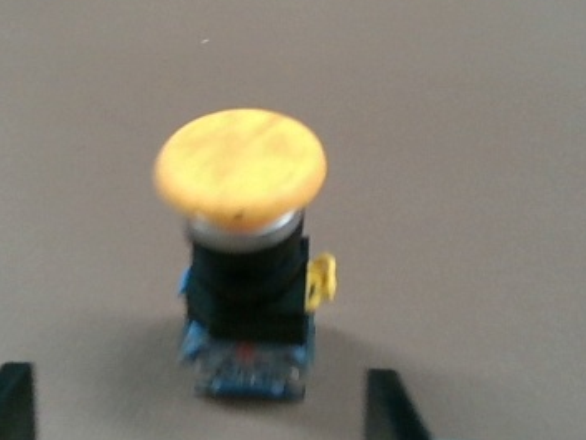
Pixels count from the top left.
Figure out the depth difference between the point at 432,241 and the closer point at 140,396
4.5 cm
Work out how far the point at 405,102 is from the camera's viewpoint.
29.7 cm
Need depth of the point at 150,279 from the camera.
21.7 cm
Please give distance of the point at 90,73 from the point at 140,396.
19.7 cm
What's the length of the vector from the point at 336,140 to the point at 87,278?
11.9 cm
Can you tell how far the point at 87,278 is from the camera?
21.7 cm
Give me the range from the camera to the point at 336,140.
27.5 cm
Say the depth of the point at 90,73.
32.3 cm
